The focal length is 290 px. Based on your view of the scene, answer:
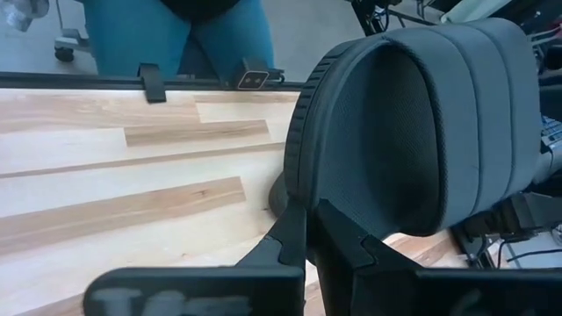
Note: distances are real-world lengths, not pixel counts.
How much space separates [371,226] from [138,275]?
13.0 centimetres

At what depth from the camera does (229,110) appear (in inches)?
17.63

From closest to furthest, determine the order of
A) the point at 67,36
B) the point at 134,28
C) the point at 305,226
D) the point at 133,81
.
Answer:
1. the point at 305,226
2. the point at 133,81
3. the point at 134,28
4. the point at 67,36

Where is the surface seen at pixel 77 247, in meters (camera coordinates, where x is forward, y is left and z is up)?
(0.289, 0.209, -0.089)

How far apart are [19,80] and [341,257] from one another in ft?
1.347

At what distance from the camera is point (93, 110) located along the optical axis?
0.345 meters

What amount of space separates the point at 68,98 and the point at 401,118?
14.57 inches

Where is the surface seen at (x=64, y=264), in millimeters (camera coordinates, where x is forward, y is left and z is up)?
(279, 215, -103)

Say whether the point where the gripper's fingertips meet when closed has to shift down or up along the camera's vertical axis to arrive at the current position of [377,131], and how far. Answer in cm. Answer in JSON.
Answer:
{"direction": "up", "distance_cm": 3.3}

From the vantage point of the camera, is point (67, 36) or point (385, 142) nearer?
point (385, 142)

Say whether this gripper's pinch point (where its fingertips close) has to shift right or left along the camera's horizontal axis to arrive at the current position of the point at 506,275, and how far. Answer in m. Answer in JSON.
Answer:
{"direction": "right", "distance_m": 0.018}

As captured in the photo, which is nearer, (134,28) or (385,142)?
(385,142)

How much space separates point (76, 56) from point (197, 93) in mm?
959

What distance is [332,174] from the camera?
13.3cm

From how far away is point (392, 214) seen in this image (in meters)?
0.154

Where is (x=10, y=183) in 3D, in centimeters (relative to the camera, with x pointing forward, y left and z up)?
(28.1, 26.9, -2.3)

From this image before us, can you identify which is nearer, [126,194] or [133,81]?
[126,194]

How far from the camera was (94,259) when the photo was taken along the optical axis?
0.960ft

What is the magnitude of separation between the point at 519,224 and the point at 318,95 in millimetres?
615

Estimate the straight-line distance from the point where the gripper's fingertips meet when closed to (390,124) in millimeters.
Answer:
68

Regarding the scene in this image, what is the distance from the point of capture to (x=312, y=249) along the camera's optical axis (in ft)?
0.303

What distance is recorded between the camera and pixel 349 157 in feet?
0.461

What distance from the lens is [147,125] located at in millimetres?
373

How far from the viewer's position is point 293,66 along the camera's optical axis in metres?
1.866

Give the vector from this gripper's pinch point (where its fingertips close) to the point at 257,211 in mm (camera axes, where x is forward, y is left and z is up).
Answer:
(300, 46, -56)

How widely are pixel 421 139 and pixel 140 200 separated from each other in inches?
12.23

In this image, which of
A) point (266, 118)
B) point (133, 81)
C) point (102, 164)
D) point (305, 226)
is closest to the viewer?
point (305, 226)
